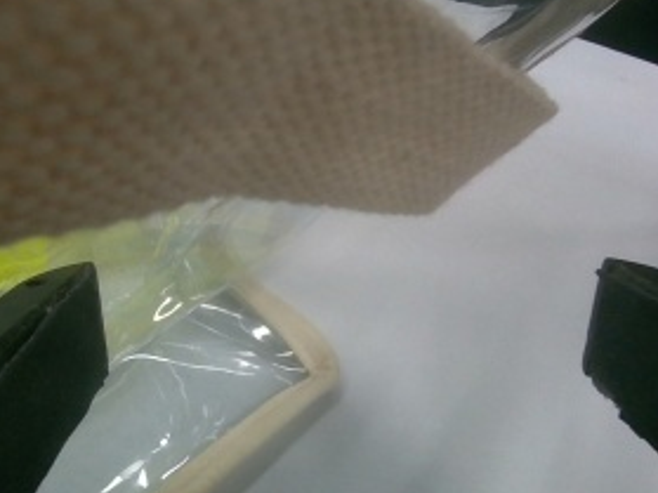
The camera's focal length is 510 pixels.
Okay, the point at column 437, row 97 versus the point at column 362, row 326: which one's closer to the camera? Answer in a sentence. Of the point at column 437, row 97 and the point at column 362, row 326, the one in front from the camera's view is the point at column 437, row 97.
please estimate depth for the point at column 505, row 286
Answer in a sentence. Measured from the camera, the point at column 505, row 286 is 225 mm away.
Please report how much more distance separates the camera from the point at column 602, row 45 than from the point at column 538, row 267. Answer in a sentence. With the point at column 538, row 267 set to zero depth, the point at column 602, row 45 sits at 304 mm.
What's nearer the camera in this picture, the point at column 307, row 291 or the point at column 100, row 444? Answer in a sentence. Between the point at column 100, row 444 and the point at column 307, row 291, the nearer to the camera turns out to be the point at column 100, row 444.
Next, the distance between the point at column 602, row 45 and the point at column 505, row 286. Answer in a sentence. The direct distance between the point at column 602, row 45 and the point at column 505, row 286 works out to 440 mm.
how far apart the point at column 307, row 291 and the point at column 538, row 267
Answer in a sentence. Measured point to point, the point at column 307, row 291 and the point at column 538, row 267 are 113 mm apart.
